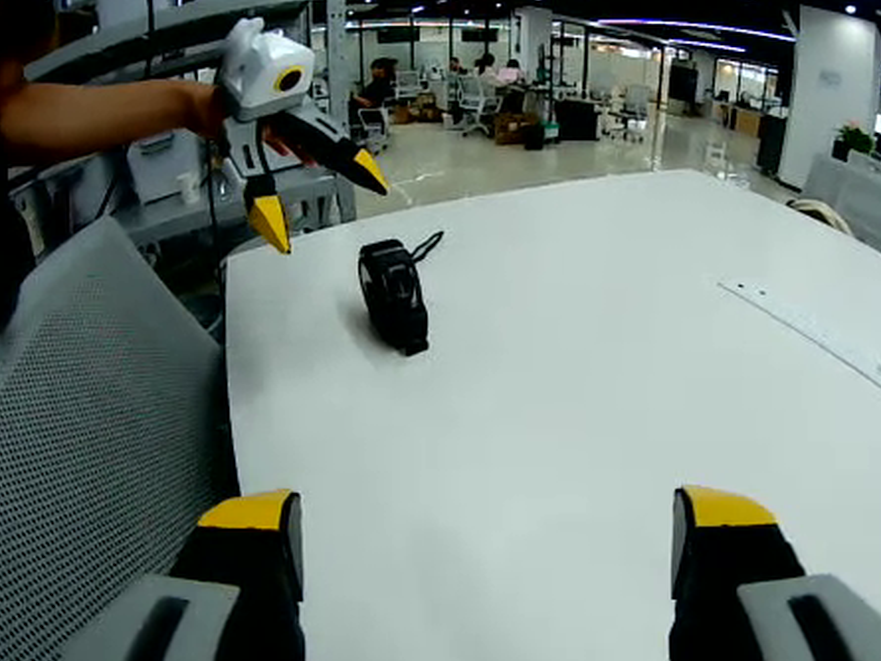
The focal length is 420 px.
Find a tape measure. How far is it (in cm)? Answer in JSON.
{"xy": [392, 293], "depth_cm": 36.5}
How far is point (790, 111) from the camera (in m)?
3.962
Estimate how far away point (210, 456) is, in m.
0.279
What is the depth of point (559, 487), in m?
0.260
